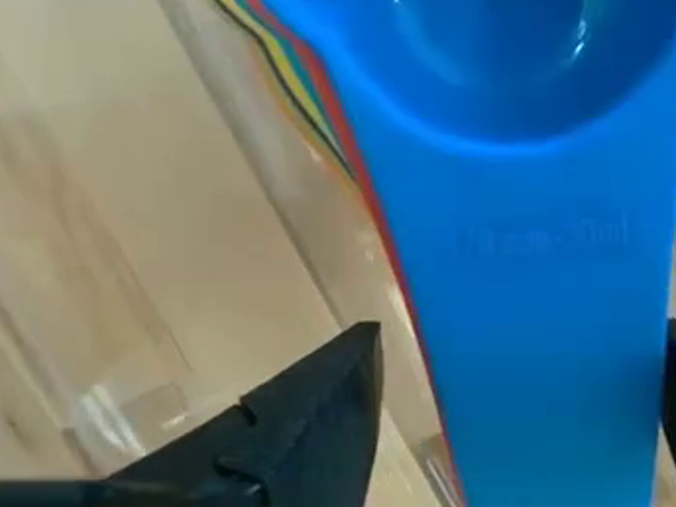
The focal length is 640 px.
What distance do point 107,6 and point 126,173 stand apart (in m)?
0.042

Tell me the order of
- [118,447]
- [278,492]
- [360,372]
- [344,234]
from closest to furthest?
[278,492]
[360,372]
[344,234]
[118,447]

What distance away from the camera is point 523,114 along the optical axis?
0.253 ft

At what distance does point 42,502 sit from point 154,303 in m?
0.151

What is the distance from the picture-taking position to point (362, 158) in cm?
8.1

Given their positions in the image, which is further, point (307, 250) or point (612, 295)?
point (307, 250)

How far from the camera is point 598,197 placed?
7.5 centimetres

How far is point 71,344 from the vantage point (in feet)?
0.637

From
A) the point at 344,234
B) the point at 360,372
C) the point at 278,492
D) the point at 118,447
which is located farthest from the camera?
the point at 118,447

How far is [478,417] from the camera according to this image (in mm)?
94

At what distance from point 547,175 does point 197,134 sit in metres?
0.117

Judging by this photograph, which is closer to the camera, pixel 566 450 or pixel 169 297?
pixel 566 450

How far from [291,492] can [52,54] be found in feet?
0.487

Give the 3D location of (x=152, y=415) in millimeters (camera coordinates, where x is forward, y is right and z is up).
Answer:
(194, -51, -46)

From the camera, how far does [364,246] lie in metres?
0.169

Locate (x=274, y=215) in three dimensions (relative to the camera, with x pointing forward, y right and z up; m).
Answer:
(0.173, -0.016, 0.010)

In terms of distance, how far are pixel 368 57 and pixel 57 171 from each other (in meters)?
0.130

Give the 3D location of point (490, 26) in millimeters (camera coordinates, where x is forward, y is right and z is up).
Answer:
(78, 19, 29)

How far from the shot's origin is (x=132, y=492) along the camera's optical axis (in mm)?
43

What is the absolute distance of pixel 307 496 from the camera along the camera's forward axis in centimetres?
7.2

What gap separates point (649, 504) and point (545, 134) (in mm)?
65

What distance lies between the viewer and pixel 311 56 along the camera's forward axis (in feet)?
0.259
